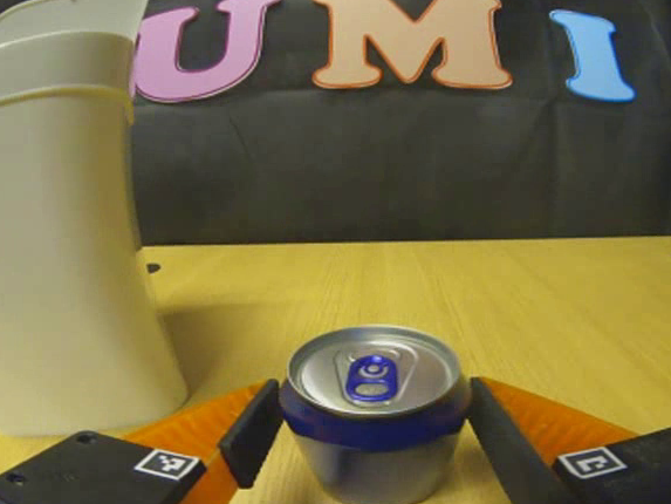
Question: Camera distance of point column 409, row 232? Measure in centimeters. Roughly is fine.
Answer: I'd say 68 cm.

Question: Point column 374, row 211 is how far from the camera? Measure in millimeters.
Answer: 667 mm.

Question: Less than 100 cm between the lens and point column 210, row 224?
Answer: Yes

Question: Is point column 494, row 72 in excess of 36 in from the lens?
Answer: No

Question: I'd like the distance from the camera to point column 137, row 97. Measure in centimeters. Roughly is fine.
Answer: Looks like 60 cm.

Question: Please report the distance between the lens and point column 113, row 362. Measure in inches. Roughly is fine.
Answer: Its depth is about 7 in.

